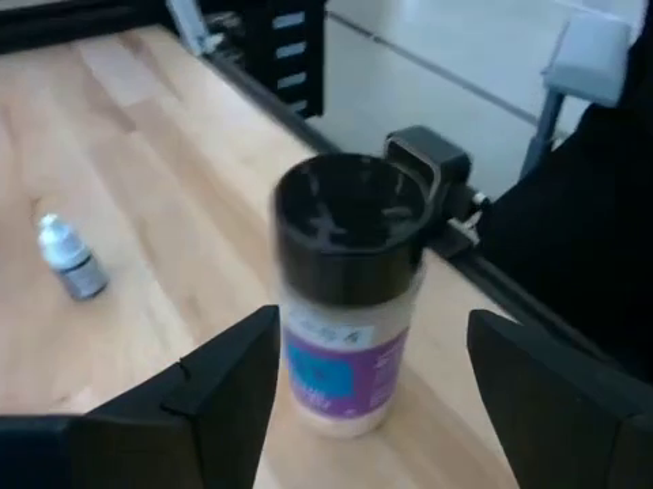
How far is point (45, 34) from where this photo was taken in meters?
0.464

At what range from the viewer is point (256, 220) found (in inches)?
10.96

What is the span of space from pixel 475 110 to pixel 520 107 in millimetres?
216

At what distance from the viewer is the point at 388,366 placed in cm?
15.2

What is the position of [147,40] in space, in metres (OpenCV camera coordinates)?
(-0.196, -0.224, 0.487)

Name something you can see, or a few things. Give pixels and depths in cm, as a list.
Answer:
- spice jar (346,319): 12.4 cm
- black frame rail (495,272): 24.6 cm

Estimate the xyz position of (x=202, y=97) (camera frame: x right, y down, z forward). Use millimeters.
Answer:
(-110, -131, 395)

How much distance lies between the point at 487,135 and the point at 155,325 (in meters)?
1.982

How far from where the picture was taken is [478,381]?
0.099 metres

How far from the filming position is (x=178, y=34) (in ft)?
1.635

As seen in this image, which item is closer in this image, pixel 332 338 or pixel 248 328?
pixel 248 328

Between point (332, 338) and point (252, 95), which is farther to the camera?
point (252, 95)

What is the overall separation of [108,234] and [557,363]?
26.1 cm

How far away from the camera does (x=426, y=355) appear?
0.692ft

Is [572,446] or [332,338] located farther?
[332,338]

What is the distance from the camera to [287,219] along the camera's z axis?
11.8cm

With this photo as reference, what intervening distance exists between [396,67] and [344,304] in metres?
2.533

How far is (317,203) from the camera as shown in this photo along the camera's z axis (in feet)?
0.411
